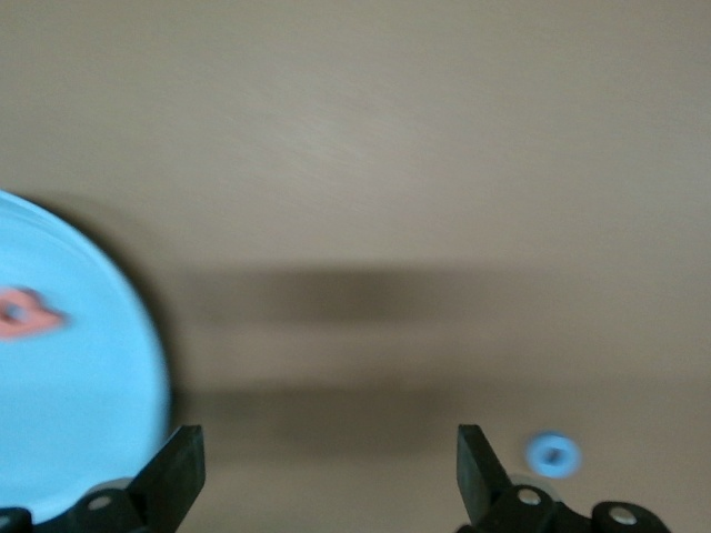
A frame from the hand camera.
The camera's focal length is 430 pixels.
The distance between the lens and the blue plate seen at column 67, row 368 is 22.0 cm.
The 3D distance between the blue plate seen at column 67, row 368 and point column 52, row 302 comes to 3.5 cm.
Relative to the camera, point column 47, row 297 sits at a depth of 21.6 cm.
